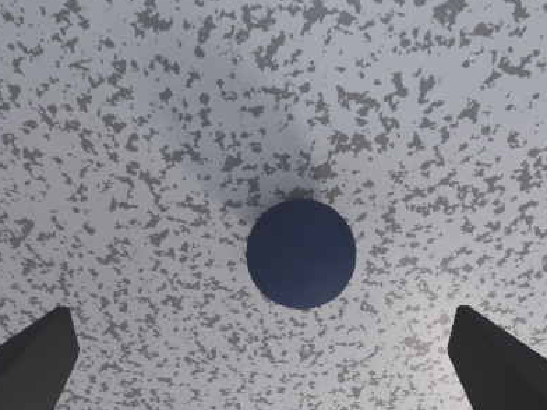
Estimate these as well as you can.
The estimated distance from the ball seen at x=300, y=254 to the spot at pixel x=525, y=228 is seventeen centimetres.
The estimated distance from the spot at pixel x=244, y=239 to the spot at pixel x=546, y=3 is twenty-one centimetres.
The estimated distance from the spot at pixel x=402, y=101 to the spot at pixel x=501, y=290 is seventeen centimetres.
The estimated distance from the spot at pixel x=204, y=346 to the spot at pixel x=373, y=158 is twenty-one centimetres.
The camera's distance to the ball seen at x=300, y=254 comes out to twenty-two centimetres.
Along the optical axis, the spot at pixel x=501, y=290 is offset behind the spot at pixel x=402, y=101 by seven centimetres.
The camera is separated from the spot at pixel x=525, y=228 by twenty-eight centimetres.
Of the two, the spot at pixel x=546, y=3 and the spot at pixel x=244, y=239, the one nearest the camera is the spot at pixel x=546, y=3.
